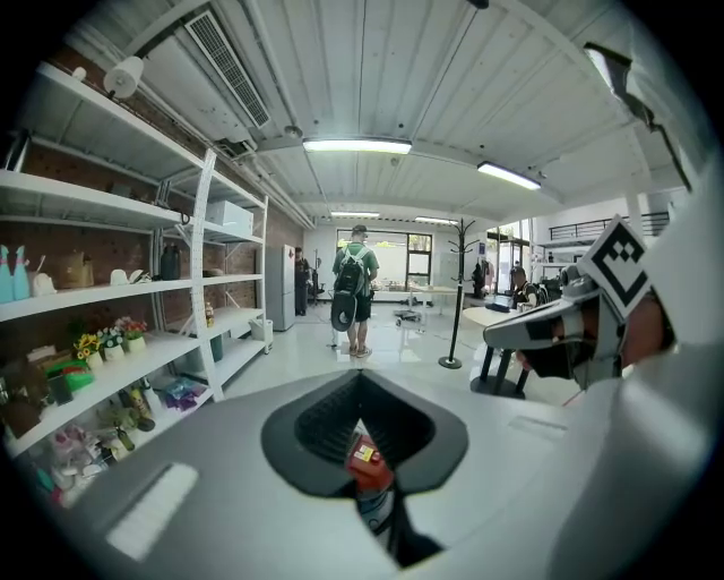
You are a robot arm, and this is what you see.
distance from camera to the spot at (436, 310)? In metres, please. Leave out the unit.
4.75

How far does the spot at (356, 160) lie from the point of view of this shot? In metres, please. Leave out the unit.
2.35

So how far away from us is the spot at (309, 314) in this picture? In metres, please. Leave out the unit.
4.01

